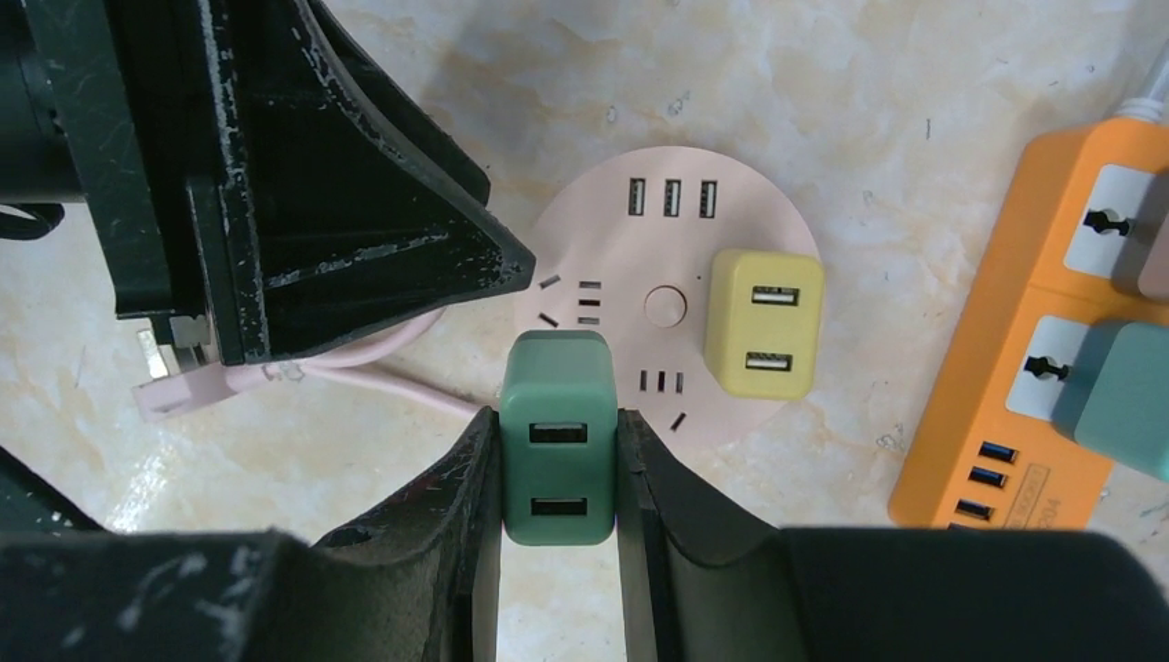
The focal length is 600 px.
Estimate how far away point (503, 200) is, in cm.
23.5
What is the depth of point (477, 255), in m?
0.165
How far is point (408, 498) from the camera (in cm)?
8.8
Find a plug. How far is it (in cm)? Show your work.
Location: (765, 283)
Opposite edges: (756, 397), (770, 253)
Apparent size = √((770 − 756)² + (397 − 253)²) = 145 px
Actual size ≈ 3.9 cm
Distance = focal length × actual size ÷ apparent size = 600 × 3.9 ÷ 145 = 16.1 cm
